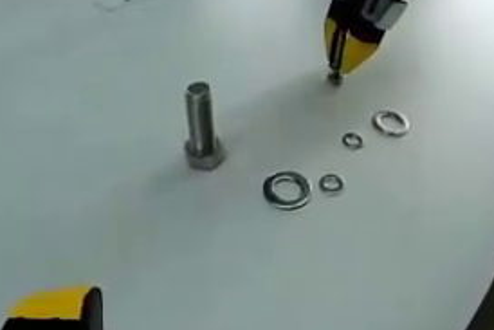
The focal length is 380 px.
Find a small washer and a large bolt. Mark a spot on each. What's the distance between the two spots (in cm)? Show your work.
Small washer: at (285, 177), depth ≈ 28.8 cm
Large bolt: at (206, 154), depth ≈ 28.1 cm
Offset in the image plane ≈ 6.2 cm
Depth offset = 28.8 − 28.1 = 0.7 cm
Straight-line distance = √(offset in the image plane² + depth offset²) = √(6.2² + 0.7²) = 6.2 cm
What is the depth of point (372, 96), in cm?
38.5
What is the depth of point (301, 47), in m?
0.449
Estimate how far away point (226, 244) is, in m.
0.238
